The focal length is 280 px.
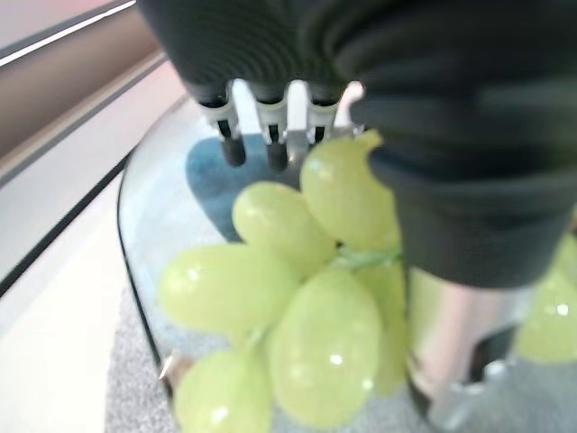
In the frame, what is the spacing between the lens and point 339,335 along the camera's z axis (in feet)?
0.30

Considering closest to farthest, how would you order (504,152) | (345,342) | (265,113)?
1. (504,152)
2. (345,342)
3. (265,113)

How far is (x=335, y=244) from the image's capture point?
0.425 feet

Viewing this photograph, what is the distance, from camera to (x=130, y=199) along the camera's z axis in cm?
31.6

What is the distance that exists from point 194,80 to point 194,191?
0.686 feet

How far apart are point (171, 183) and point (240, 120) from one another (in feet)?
0.36

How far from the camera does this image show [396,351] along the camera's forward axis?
10.9 cm

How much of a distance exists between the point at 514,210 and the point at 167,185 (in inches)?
12.54

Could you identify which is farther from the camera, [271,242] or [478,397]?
[271,242]

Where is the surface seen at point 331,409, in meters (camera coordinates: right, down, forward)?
(0.012, 0.057, 0.092)

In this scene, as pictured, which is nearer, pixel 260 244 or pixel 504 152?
pixel 504 152

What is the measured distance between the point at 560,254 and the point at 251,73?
0.490 feet

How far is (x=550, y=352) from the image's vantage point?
0.14 meters

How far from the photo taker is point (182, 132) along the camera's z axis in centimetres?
34.8

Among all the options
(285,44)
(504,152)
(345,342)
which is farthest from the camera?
(345,342)

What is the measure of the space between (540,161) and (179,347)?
0.664 ft

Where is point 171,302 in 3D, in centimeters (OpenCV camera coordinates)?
(-4.8, 2.6, 10.9)

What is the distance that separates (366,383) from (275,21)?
0.11 meters

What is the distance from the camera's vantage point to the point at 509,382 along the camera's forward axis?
13.9cm

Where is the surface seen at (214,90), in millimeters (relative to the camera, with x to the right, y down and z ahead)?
(-30, -54, 106)

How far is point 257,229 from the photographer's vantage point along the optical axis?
136 millimetres

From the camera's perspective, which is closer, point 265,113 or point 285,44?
point 285,44

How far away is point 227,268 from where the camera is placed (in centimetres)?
11.1
